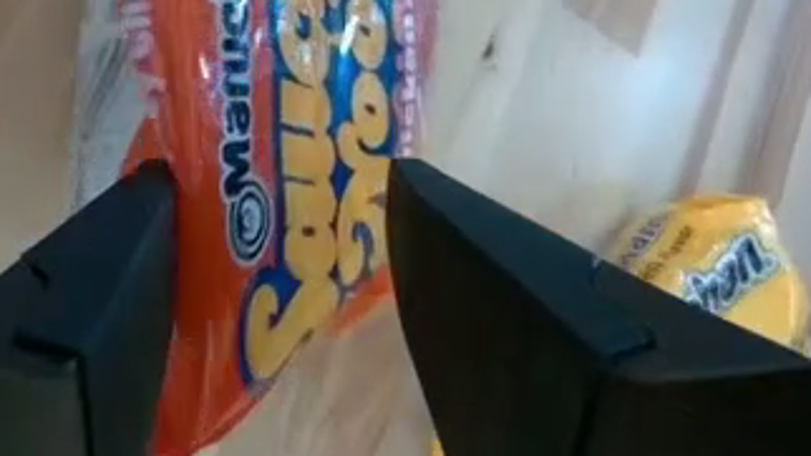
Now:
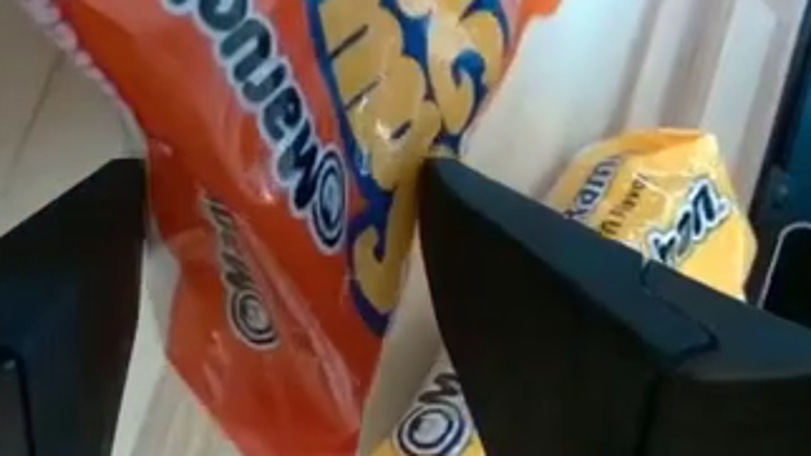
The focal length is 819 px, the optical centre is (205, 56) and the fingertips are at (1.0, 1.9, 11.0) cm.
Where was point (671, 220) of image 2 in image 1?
[712, 264]
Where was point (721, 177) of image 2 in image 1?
[769, 235]
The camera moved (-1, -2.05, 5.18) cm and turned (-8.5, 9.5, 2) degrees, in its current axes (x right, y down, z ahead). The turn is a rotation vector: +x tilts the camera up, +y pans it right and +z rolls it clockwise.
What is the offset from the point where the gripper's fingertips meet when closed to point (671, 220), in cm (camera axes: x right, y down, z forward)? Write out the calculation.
In image 1: (712, 264)
Lens distortion: small
Corrected for the turn = (712, 264) rotated by (8.5, -9.5, -2) degrees = (535, 113)
Disparity in x = 535 - 671 = -136 px
Pixels from centre = 535 - 205 = 330 px
Depth = (focal length * move right - pixels from centre * move ahead) / disparity = (819 * (-1) - 330 * 5.18) / (-136) = (-819 - 1709.4) / (-136) = -2528.4 / (-136) = 18.6 cm
Right of the camera = (x - centre x) * depth / focal length = (671 - 205) * 18.6 / 819 = 10.6 cm
Down from the camera = (y - centre y) * depth / focal length = (220 - 56) * 18.6 / 819 = 3.7 cm
Offset = (right, down, depth) - fingertips = (10.6, 3.7, 18.6) - (1.0, 1.9, 11.0) = (9.6, 1.8, 7.6) cm
Between the fingers? no
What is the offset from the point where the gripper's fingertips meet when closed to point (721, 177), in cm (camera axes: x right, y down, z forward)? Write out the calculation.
In image 1: (769, 235)
Lens distortion: small
Corrected for the turn = (769, 235) rotated by (8.5, -9.5, -2) degrees = (583, 85)
Disparity in x = 583 - 721 = -138 px
Pixels from centre = 583 - 205 = 378 px
Depth = (focal length * move right - pixels from centre * move ahead) / disparity = (819 * (-1) - 378 * 5.18) / (-138) = (-819 - 1958.04) / (-138) = -2777.04 / (-138) = 20.1 cm
Right of the camera = (x - centre x) * depth / focal length = (721 - 205) * 20.1 / 819 = 12.7 cm
Down from the camera = (y - centre y) * depth / focal length = (177 - 56) * 20.1 / 819 = 3.0 cm
Offset = (right, down, depth) - fingertips = (12.7, 3.0, 20.1) - (1.0, 1.9, 11.0) = (11.7, 1.1, 9.1) cm
Between the fingers? no
